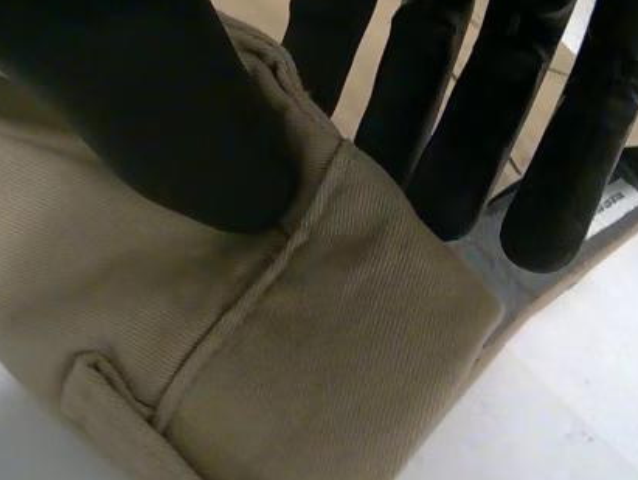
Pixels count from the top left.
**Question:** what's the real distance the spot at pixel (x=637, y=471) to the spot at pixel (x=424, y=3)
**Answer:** I'd say 15.5cm.

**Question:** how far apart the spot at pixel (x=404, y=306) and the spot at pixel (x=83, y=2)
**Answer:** approx 7.2cm

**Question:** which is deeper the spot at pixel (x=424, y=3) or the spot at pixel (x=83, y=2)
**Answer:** Looks like the spot at pixel (x=424, y=3).

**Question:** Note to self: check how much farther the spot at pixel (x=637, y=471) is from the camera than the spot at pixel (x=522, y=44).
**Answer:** 6.3cm behind.

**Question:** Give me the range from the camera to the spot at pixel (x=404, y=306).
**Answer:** I'd estimate 11.1cm.

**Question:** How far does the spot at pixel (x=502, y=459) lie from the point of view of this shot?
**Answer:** It's 16.8cm away.

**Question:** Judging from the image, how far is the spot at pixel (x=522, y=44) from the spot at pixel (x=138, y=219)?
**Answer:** That's roughly 8.4cm.

